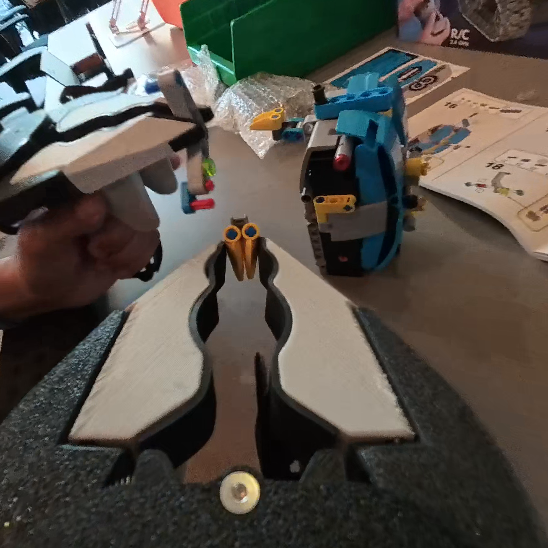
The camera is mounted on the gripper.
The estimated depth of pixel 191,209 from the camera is 6.2 inches.
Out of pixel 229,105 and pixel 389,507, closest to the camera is pixel 389,507.
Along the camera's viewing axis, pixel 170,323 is 3.4 inches out.
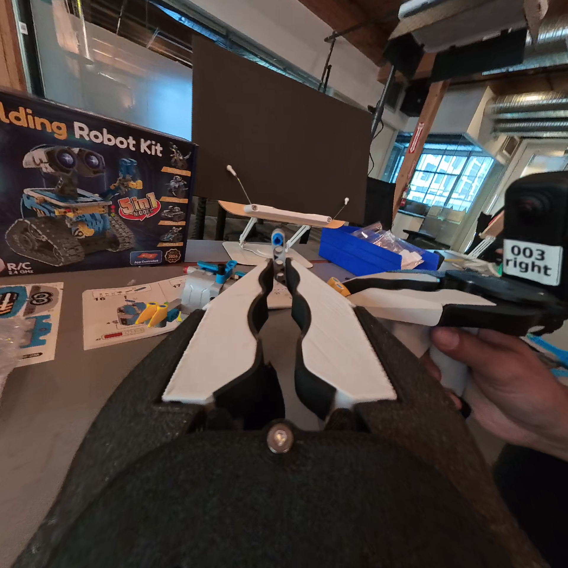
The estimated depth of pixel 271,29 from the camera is 126.5 inches.
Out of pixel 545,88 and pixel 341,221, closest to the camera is pixel 341,221.
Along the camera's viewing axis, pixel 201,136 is 17.6 inches out.
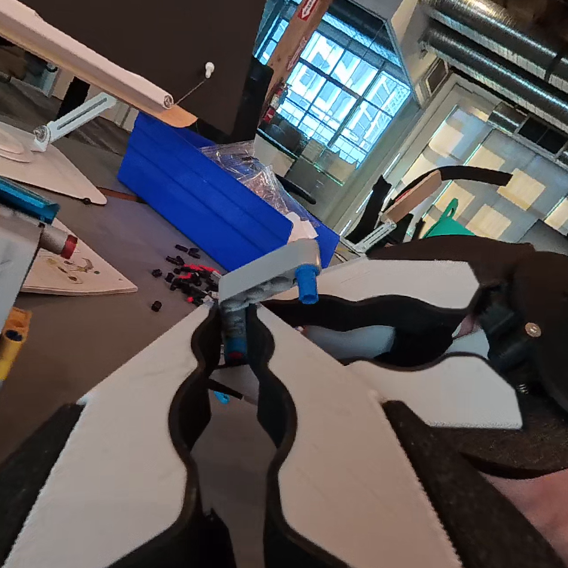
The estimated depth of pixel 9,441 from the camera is 7.9 inches.
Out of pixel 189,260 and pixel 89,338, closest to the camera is pixel 89,338.
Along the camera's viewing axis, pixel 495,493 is 3.0 inches out.
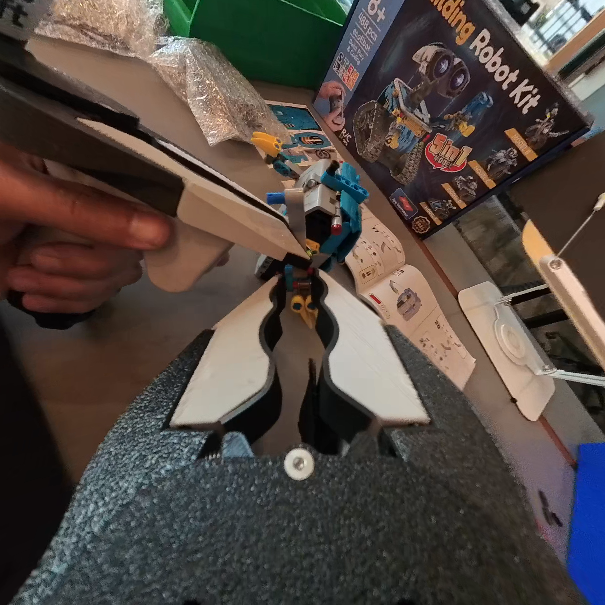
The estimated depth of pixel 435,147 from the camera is 14.5 inches.
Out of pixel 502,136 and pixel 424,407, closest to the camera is pixel 424,407.
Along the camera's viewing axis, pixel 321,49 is 16.3 inches out.
